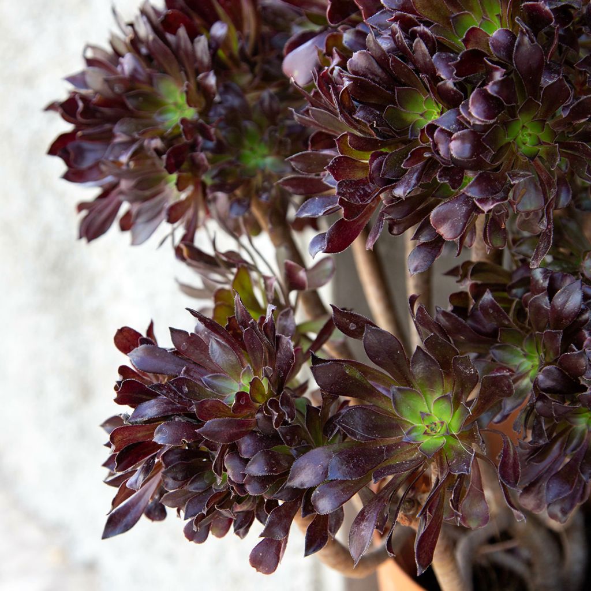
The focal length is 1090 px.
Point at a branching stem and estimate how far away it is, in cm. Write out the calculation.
Position in the image: (376, 287)
Opposite edges: (357, 238), (401, 341)
Size in pixels = √((401 - 357)² + (341 - 238)²) = 112 px
True size ≈ 10.5 cm
Depth = focal length · true size / size in pixels = 1090 · 10.5 / 112 = 102.2 cm
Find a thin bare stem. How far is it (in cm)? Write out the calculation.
Position in the image: (295, 255)
Opposite edges: (257, 199), (344, 358)
Size in pixels = √((344 - 257)² + (358 - 199)²) = 181 px
True size ≈ 16.1 cm
Depth = focal length · true size / size in pixels = 1090 · 16.1 / 181 = 97.0 cm
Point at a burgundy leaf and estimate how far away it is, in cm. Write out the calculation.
Position in the image: (528, 63)
Opposite edges: (522, 30), (535, 97)
Size in pixels = √((535 - 522)² + (97 - 30)²) = 68 px
True size ≈ 4.2 cm
Depth = focal length · true size / size in pixels = 1090 · 4.2 / 68 = 67.3 cm
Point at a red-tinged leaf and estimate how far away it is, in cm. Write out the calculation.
Position in the image: (428, 534)
Opposite edges: (418, 573), (440, 490)
Size in pixels = √((440 - 418)² + (573 - 490)²) = 86 px
True size ≈ 5.7 cm
Depth = focal length · true size / size in pixels = 1090 · 5.7 / 86 = 72.2 cm
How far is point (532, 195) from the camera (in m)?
0.701
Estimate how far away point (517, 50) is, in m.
0.667
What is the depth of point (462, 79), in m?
0.693
